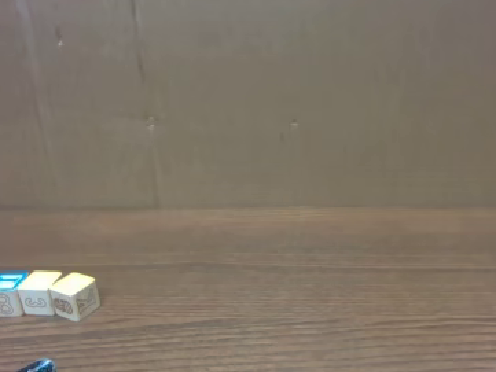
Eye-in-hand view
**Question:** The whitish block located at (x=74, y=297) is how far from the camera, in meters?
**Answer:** About 0.400 meters

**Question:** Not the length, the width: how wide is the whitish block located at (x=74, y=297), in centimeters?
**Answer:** About 4.1 centimeters

